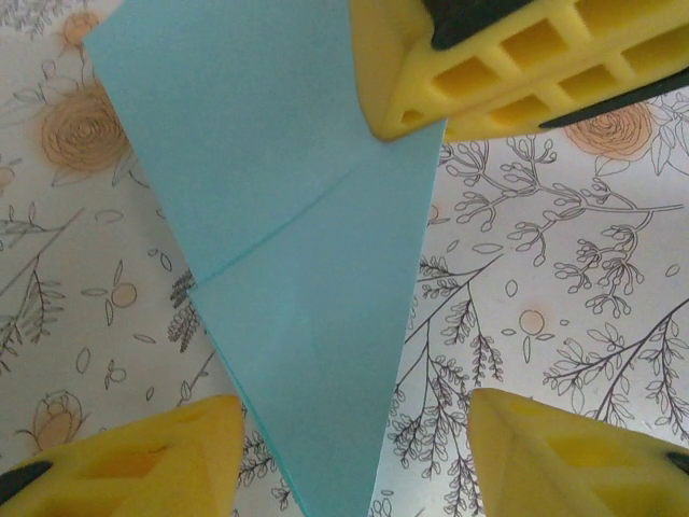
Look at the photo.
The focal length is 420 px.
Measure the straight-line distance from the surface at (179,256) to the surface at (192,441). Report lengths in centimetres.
10.1 centimetres.
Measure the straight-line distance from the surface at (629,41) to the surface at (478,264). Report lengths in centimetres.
10.3 centimetres.
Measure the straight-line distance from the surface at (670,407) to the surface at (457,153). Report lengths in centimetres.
11.8 centimetres.
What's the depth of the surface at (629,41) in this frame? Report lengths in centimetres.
6.0 centimetres.
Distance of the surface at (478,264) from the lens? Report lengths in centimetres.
15.7 centimetres.
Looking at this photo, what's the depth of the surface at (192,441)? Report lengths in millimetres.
70 millimetres.
